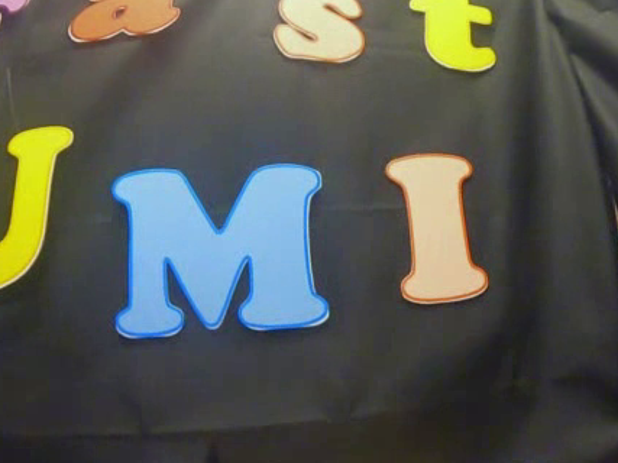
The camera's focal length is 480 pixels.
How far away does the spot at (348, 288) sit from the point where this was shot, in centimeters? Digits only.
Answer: 75.8
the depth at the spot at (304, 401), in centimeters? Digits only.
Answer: 70.5
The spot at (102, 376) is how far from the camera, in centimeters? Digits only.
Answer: 67.4
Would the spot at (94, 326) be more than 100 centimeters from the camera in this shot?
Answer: no
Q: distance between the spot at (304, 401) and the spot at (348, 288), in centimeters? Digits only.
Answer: 22.5
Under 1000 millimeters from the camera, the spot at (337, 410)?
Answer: yes
